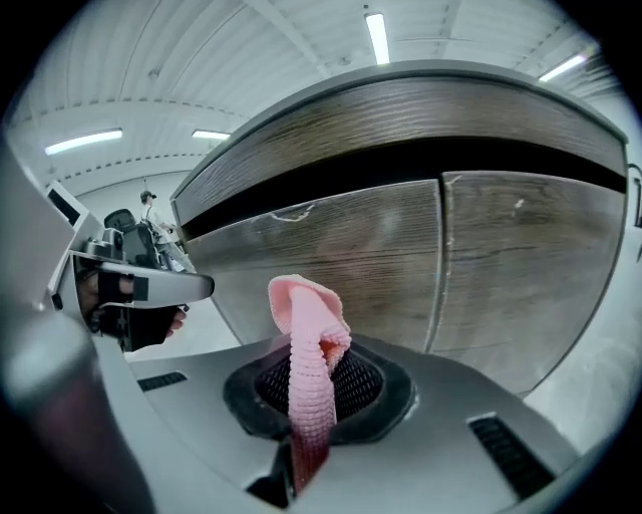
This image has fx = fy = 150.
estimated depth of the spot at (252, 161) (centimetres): 12.7
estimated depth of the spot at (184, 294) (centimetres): 11.3
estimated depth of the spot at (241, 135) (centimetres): 11.9
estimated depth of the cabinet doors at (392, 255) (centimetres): 12.3
